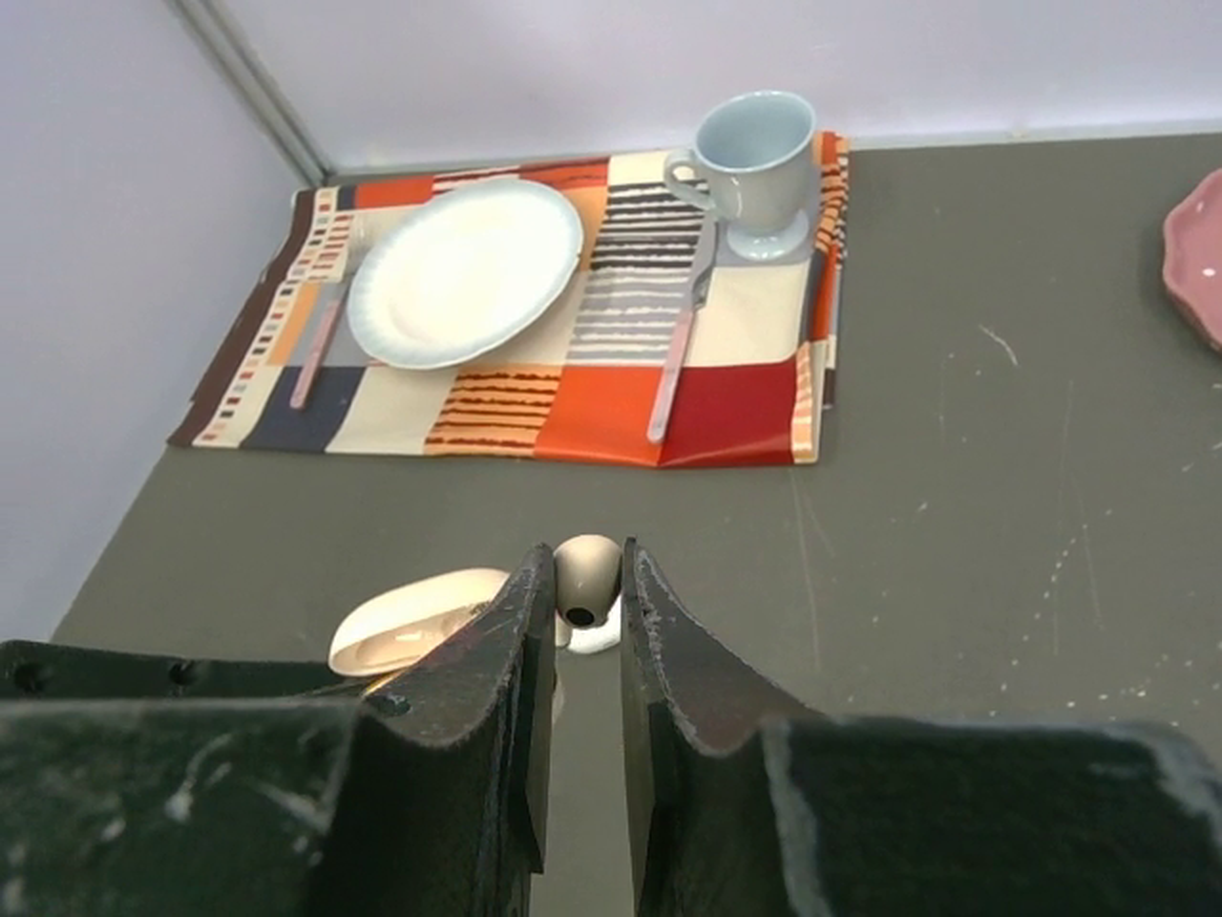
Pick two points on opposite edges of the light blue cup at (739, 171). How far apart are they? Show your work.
True size ≈ 11.1 cm
Opposite edges: (735, 251), (743, 97)
Apparent size = √((743 − 735)² + (251 − 97)²) = 154 px
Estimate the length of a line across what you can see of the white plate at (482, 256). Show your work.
True size ≈ 20.7 cm
Opposite edges: (351, 329), (576, 217)
Apparent size = √((576 − 351)² + (329 − 217)²) = 251 px
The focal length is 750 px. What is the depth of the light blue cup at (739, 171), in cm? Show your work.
Distance = focal length × true size ÷ apparent size = 750 × 11.1 ÷ 154 = 54.1 cm
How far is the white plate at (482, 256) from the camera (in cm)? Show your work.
Distance = focal length × true size ÷ apparent size = 750 × 20.7 ÷ 251 = 61.9 cm
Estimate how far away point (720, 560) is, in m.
0.469
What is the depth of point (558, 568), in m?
0.154
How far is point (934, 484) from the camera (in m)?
0.457
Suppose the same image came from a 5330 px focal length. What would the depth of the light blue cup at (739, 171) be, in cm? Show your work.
Distance = focal length × true size ÷ apparent size = 5330 × 11.1 ÷ 154 = 384.2 cm
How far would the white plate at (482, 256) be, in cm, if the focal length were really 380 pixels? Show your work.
Distance = focal length × true size ÷ apparent size = 380 × 20.7 ÷ 251 = 31.3 cm
